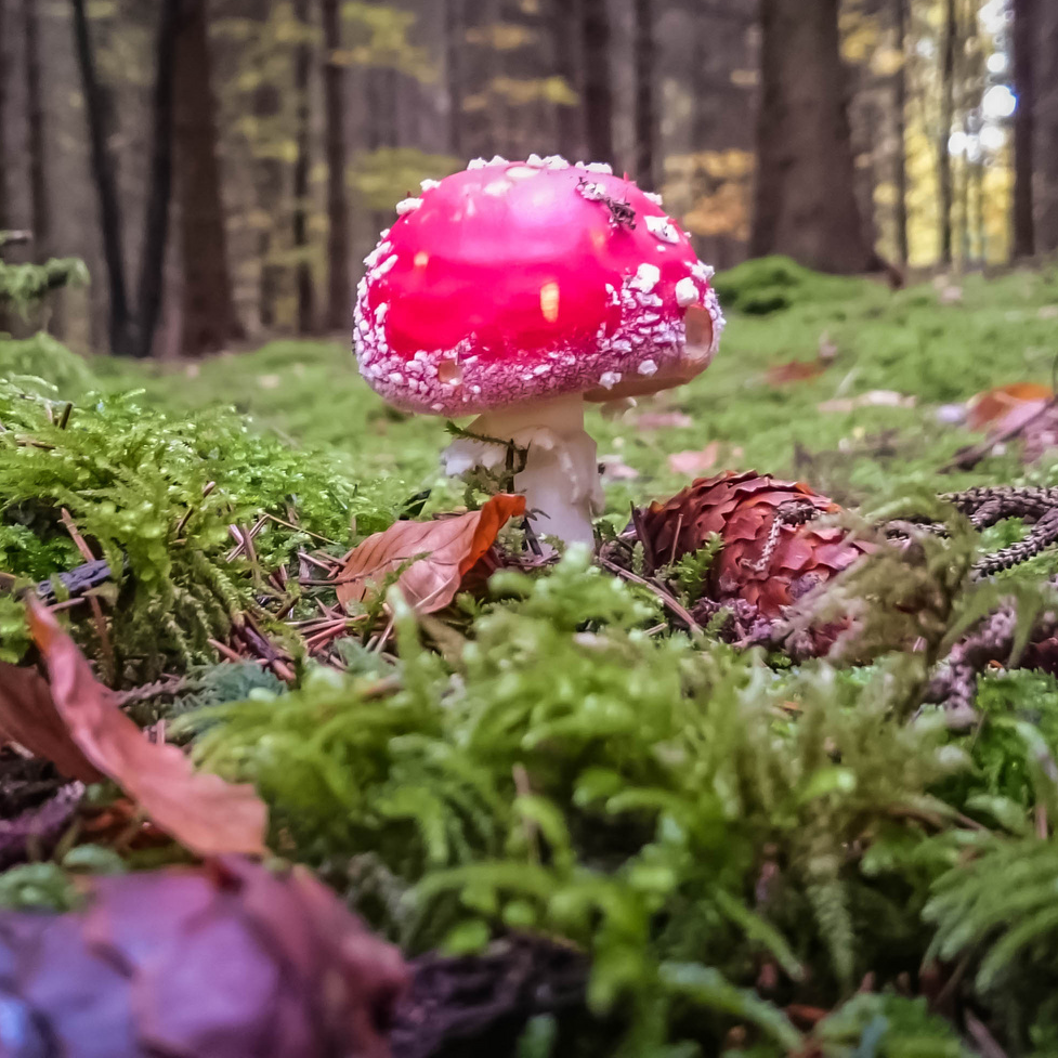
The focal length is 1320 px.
To grasp the red mushroom, what opening width is needed? [cm] roughly 8 cm
Give me the depth of the dried brown leaf at (427, 554). [cm] roughly 22 cm
